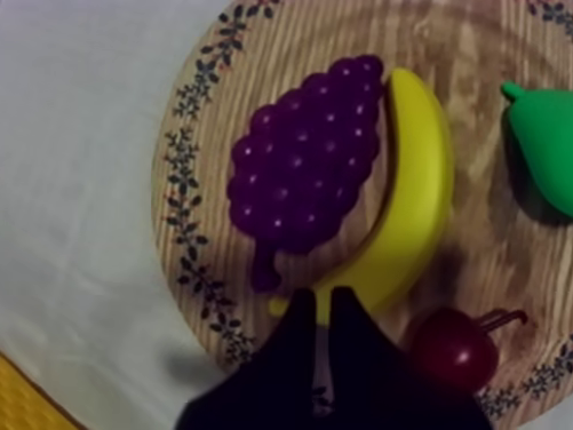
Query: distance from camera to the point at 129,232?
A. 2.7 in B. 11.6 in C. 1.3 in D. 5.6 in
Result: B. 11.6 in
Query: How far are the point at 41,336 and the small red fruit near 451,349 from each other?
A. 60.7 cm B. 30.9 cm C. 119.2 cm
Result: B. 30.9 cm
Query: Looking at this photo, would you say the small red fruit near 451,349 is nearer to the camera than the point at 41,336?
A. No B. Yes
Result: B. Yes
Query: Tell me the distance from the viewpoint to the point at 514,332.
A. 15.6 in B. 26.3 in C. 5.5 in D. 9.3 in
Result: D. 9.3 in
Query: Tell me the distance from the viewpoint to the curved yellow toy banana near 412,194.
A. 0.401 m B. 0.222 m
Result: B. 0.222 m
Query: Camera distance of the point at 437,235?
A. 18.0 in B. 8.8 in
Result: B. 8.8 in
